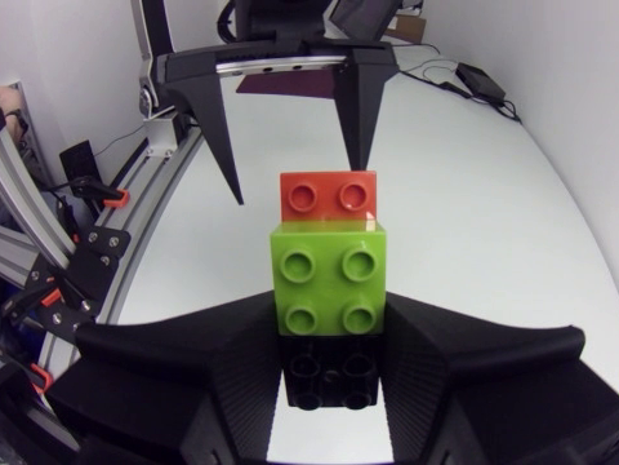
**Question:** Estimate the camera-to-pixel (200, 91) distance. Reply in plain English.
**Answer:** Roughly 14.0 cm.

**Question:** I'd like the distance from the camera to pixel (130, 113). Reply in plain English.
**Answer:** About 139.3 cm from the camera.

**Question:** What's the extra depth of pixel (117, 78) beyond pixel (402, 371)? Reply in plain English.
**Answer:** 111.3 cm farther.

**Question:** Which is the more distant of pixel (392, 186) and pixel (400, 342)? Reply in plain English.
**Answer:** Pixel (392, 186) is deeper.

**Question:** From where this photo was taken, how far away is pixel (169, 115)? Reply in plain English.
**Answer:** That's 40.0 cm.

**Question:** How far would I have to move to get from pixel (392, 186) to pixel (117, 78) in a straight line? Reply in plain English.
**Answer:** That's roughly 157.4 cm.

